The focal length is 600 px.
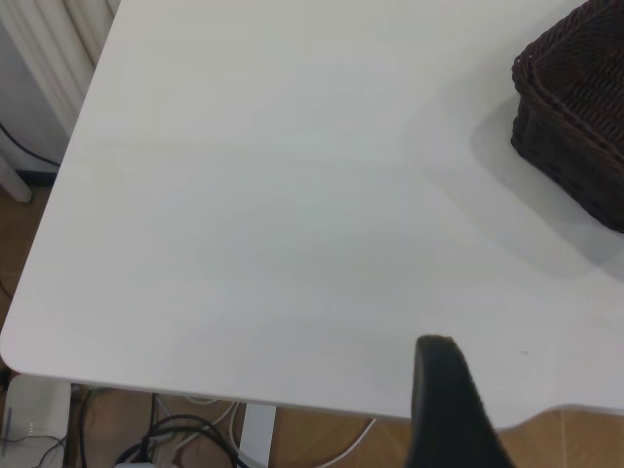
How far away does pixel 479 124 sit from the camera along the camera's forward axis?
1.844 feet

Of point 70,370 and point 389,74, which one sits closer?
point 70,370

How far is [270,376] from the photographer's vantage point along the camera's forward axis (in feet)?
1.482

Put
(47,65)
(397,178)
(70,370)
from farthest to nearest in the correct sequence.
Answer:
1. (47,65)
2. (397,178)
3. (70,370)

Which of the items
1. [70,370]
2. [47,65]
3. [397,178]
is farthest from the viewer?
[47,65]

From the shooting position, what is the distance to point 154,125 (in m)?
0.558

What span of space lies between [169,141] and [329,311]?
0.220 m

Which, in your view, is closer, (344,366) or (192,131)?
(344,366)

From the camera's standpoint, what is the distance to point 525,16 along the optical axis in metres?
0.627

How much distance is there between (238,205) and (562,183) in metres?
0.280

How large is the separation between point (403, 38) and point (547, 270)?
0.280 metres

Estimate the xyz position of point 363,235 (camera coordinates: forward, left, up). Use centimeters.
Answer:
(50.6, -3.8, 0.5)

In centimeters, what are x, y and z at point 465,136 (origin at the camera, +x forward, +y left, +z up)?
(55.6, -13.6, 9.8)

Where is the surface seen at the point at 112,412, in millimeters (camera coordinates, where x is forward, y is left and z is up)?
(1175, 401, -336)

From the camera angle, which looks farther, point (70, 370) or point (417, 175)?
point (417, 175)

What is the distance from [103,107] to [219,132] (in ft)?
0.373

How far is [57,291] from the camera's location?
480 mm

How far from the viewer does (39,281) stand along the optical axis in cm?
48.4

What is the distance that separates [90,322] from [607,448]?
1.008m

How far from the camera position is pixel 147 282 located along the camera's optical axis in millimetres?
484

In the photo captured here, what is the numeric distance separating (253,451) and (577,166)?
840 mm

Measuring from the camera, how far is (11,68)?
98.8cm

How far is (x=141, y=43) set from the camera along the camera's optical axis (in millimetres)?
607
